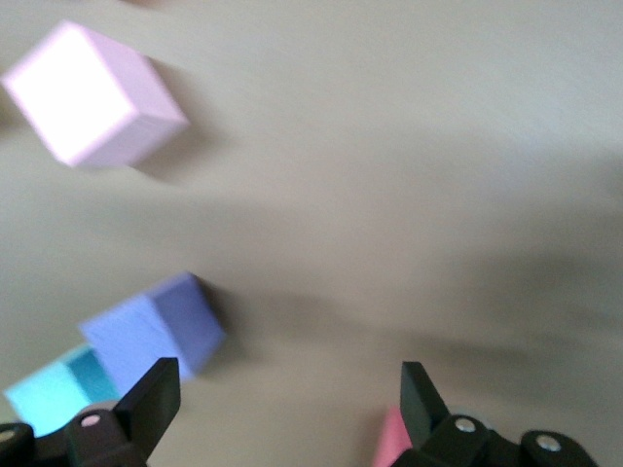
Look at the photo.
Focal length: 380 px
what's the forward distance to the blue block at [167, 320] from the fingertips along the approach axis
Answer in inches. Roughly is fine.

About 3 inches

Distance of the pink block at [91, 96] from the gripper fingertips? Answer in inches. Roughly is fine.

About 8 inches

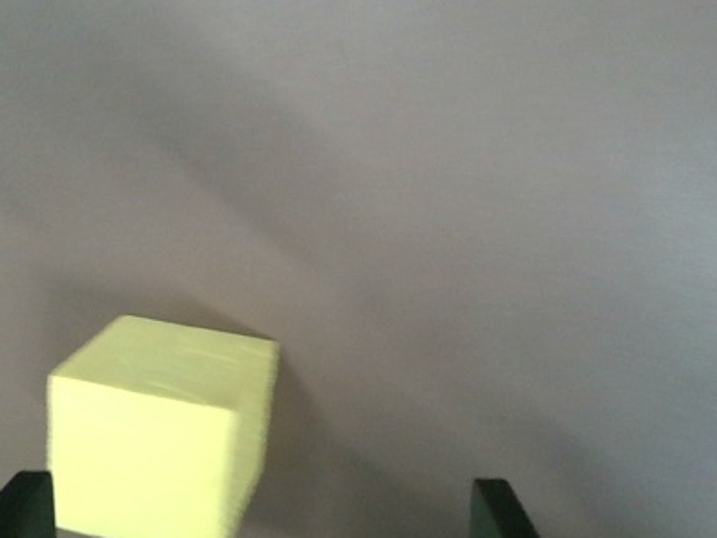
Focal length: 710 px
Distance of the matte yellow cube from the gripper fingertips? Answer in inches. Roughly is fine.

About 3 inches

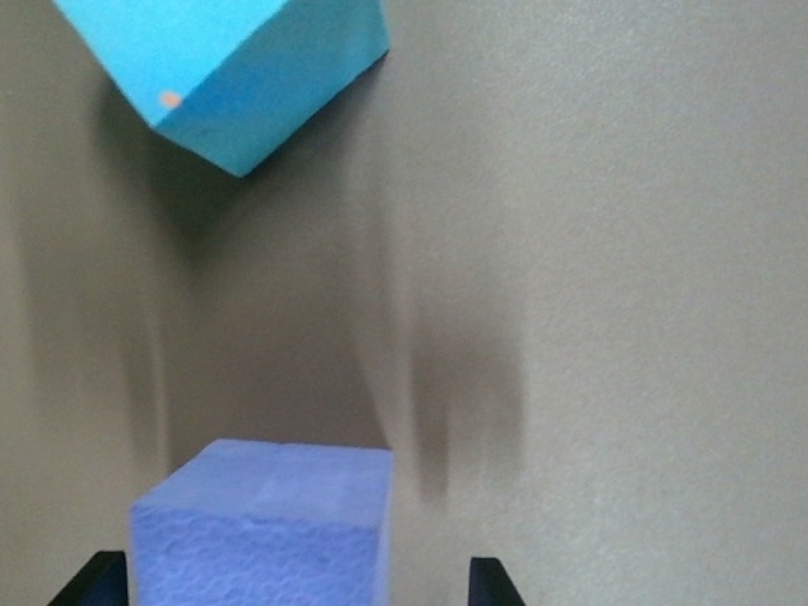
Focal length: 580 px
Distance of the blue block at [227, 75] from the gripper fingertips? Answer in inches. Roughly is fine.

About 5 inches

